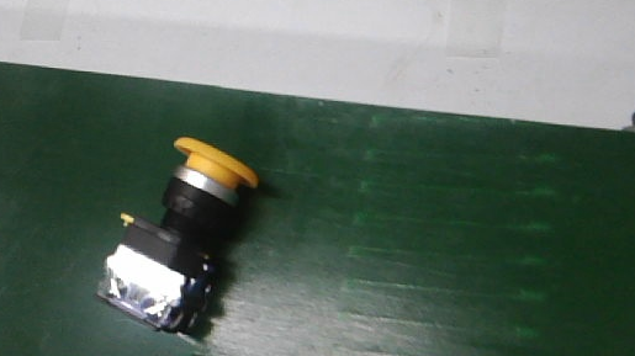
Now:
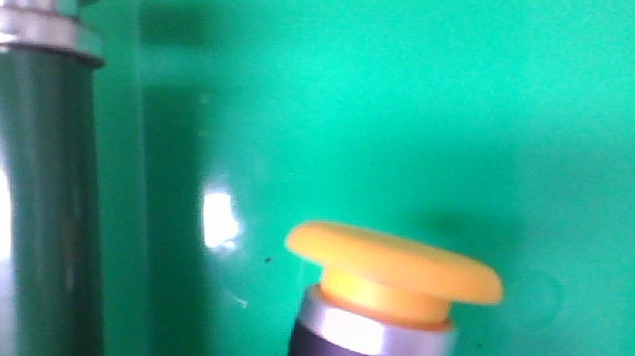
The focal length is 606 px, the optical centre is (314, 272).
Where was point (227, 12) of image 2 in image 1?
out of view
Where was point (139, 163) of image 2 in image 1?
out of view
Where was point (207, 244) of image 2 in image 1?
out of view
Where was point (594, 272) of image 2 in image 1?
out of view
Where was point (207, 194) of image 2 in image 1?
out of view
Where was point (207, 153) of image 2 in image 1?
out of view
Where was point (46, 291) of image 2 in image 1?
out of view
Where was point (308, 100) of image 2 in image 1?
out of view
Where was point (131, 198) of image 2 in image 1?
out of view
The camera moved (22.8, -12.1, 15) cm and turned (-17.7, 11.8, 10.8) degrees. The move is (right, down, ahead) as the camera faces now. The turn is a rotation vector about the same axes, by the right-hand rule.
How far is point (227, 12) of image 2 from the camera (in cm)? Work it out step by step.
Match in image 1: out of view, so can't triangulate
Depth ≈ 16.4 cm
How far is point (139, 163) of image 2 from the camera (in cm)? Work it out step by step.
Match in image 1: out of view, so can't triangulate
Depth ≈ 16.8 cm
